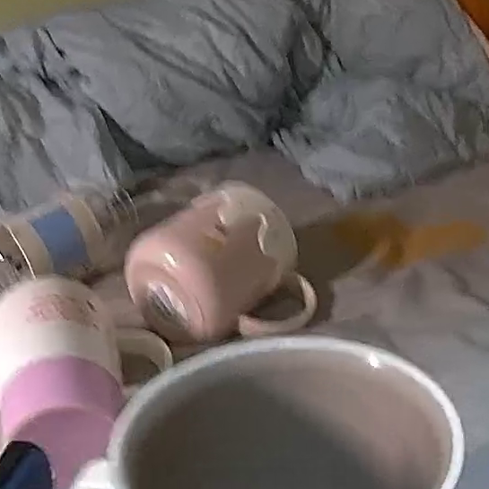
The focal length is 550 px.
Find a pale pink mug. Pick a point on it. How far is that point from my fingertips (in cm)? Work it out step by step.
Where the fingertips would meet: pixel (269, 434), depth ≈ 13.1 cm
Pale pink mug: pixel (212, 266), depth ≈ 32.1 cm
Forward = object depth - fingertip depth = 32.1 - 13.1 = 19.0 cm
Right of the fingertips ≈ -3.4 cm
Down from the fingertips ≈ -4.8 cm
Distance = √(forward² + right² + down²) = √(19.0² + (-3.4)² + (-4.8)²) = 19.9 cm
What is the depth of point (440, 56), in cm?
74.7
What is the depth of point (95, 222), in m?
0.437
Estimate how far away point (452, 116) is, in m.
0.657
